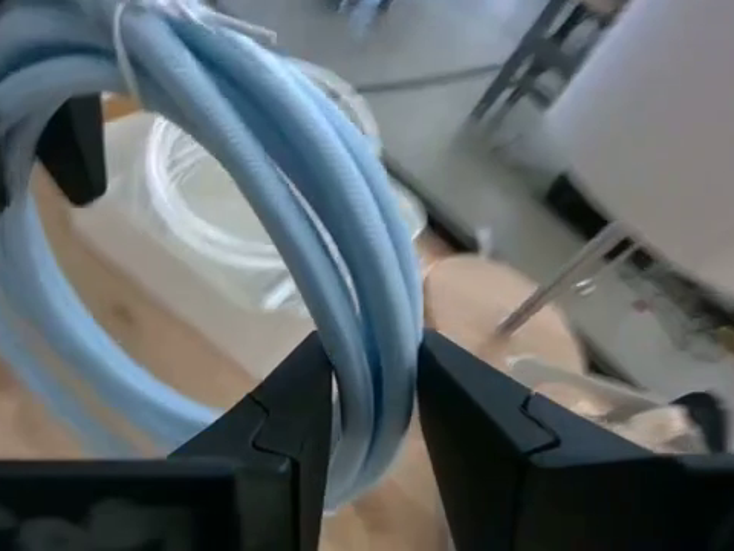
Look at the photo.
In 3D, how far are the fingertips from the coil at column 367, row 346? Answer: It's 17 millimetres.
